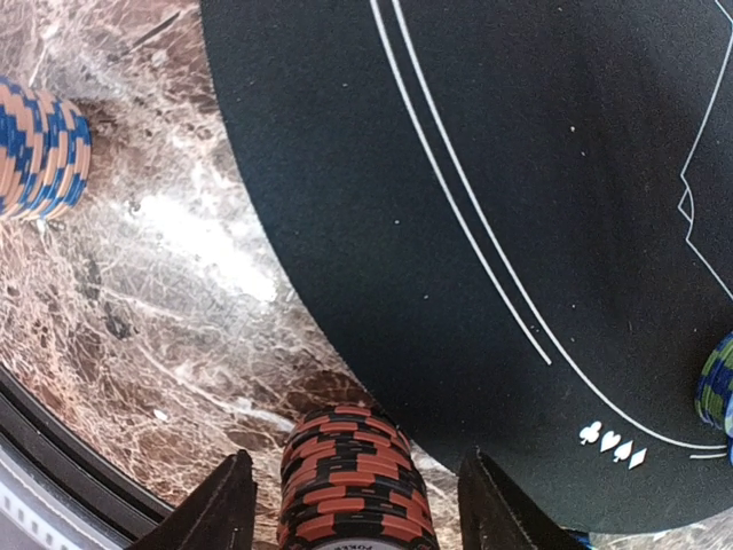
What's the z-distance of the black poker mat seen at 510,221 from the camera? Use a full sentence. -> The black poker mat seen at 510,221 appears at a camera distance of 3.7 inches.
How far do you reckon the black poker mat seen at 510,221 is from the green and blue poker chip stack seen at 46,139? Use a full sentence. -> The actual distance between the black poker mat seen at 510,221 and the green and blue poker chip stack seen at 46,139 is close to 4.9 inches.
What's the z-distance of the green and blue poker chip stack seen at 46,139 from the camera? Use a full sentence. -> The scene depth at the green and blue poker chip stack seen at 46,139 is 3.0 inches.
